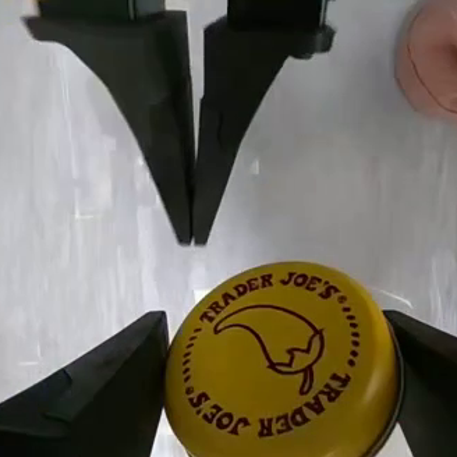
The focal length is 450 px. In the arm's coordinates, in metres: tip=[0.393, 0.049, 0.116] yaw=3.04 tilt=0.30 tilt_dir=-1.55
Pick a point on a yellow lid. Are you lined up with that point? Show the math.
Yellow lid: at (283, 368)
Spot straight below the gripper: (280, 329)
Error right in the picture ≈ -0.001 m
Error up in the picture ≈ -0.002 m
Picture right, in the arm's axes = (cos(yaw), sin(yaw)) = (cos(3.04), sin(3.04)) = (-0.995, 0.101)
Picture up, in the arm's axes = (-sin(yaw), cos(yaw)) = (-0.101, -0.995)
Move = error right * picture right + error up * picture up = -0.001 * (-0.995, 0.101) + (-0.002) * (-0.101, -0.995) = (0.001, 0.002) m
New position = tip + move = (0.393, 0.049) + (0.001, 0.002) = (0.394, 0.051) m
Length of the move = sqrt(0.001^2 + 0.002^2) = 0.002 m
Lined up (within 0.02 m)? 0.002 < 0.02, so yes
